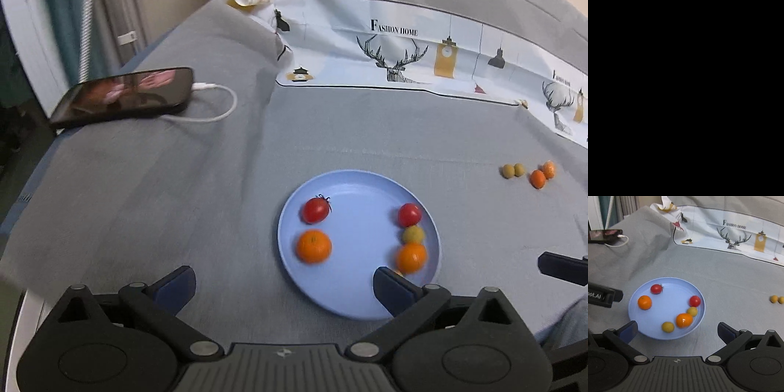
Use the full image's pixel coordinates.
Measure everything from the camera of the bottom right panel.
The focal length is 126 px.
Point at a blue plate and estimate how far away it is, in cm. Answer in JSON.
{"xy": [665, 283], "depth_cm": 38.9}
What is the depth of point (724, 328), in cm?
11.4
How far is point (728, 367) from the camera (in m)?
0.049
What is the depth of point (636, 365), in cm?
5.1
